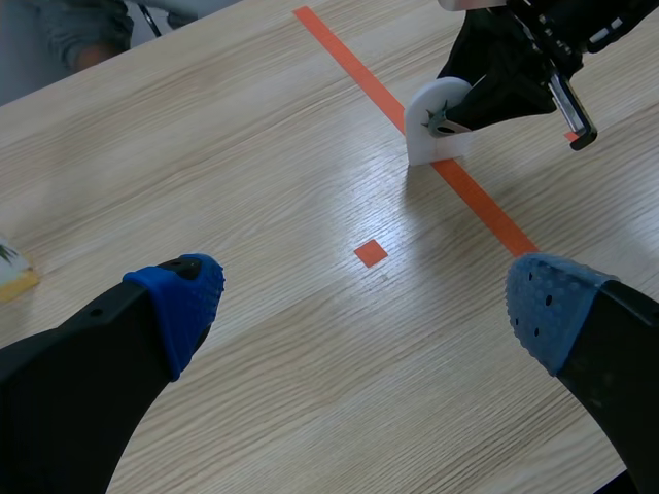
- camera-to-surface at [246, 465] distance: 0.271 meters
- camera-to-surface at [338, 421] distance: 0.277 meters
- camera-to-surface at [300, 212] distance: 0.356 meters
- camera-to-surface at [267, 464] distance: 0.270 meters
